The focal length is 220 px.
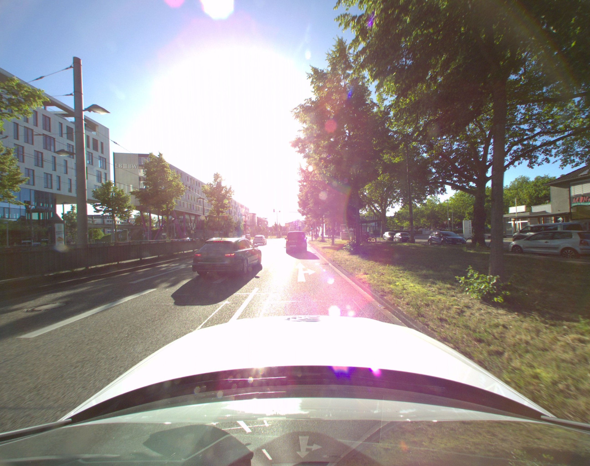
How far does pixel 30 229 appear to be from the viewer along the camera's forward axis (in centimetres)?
3716

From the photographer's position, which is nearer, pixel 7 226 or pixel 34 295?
pixel 34 295

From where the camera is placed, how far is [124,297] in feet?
18.6

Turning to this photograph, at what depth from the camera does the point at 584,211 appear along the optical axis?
19526mm

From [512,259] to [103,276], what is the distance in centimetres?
1577

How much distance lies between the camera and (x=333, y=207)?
21.3 metres

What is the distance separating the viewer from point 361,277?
7.21m

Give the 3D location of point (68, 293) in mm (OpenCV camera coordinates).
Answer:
(-6485, 1715, 6202)

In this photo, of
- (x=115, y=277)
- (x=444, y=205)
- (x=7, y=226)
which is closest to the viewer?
(x=115, y=277)

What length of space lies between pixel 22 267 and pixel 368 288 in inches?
389

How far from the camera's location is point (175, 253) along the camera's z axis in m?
14.4

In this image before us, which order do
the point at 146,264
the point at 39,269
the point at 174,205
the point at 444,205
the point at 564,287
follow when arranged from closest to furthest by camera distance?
1. the point at 564,287
2. the point at 39,269
3. the point at 146,264
4. the point at 174,205
5. the point at 444,205

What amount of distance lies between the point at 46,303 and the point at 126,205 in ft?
78.4

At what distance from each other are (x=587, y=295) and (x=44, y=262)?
13.9 m

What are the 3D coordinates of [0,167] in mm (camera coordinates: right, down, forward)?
(-18900, -4019, 13976)

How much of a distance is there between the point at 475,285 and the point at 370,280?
2.70 meters

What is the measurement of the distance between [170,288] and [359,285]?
18.7ft

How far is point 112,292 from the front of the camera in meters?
6.27

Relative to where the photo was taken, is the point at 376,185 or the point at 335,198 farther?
the point at 376,185

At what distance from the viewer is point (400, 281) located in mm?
6272

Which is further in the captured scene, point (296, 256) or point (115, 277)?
point (296, 256)

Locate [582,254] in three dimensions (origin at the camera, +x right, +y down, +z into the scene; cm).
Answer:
(1298, 101, 1011)

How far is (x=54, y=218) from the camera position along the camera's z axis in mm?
28880
